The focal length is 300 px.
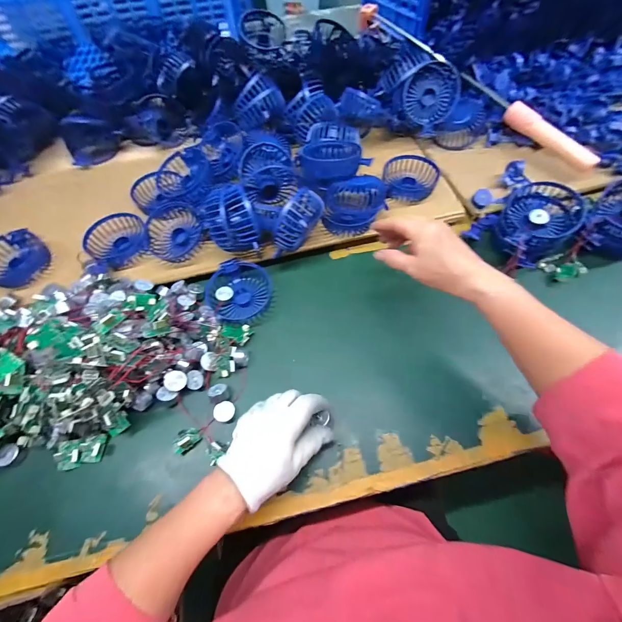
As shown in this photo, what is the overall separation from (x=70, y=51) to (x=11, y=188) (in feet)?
1.845

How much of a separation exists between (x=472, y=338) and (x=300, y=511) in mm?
298

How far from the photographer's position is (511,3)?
1.909 ft

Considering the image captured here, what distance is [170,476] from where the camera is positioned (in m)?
0.332

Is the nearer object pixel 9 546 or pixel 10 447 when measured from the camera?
pixel 9 546

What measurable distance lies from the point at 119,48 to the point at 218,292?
74.7cm

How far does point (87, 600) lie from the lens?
236 mm

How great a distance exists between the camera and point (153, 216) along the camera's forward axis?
450 millimetres

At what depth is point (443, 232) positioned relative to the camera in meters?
0.298

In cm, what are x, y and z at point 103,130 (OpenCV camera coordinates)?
(-41.0, -35.7, 58.9)

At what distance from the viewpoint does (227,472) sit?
26.5 centimetres

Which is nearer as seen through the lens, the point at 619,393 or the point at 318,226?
the point at 619,393

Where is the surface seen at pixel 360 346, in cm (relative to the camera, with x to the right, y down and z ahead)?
(8.3, 6.0, 50.1)

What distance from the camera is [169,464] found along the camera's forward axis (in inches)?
13.27

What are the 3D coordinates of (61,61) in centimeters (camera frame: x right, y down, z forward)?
(-65.2, -65.1, 77.7)

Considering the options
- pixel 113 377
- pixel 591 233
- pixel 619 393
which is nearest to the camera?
pixel 619 393

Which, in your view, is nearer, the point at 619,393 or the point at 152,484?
the point at 619,393

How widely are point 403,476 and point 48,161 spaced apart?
2.628 ft

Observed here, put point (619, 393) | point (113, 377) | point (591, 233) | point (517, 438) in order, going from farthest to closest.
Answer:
point (591, 233) > point (517, 438) > point (113, 377) > point (619, 393)

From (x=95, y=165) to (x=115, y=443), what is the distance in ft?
1.721

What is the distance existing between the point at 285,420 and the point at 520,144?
2.135ft

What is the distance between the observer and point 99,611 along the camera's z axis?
230 millimetres

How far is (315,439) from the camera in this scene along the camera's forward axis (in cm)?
30.3
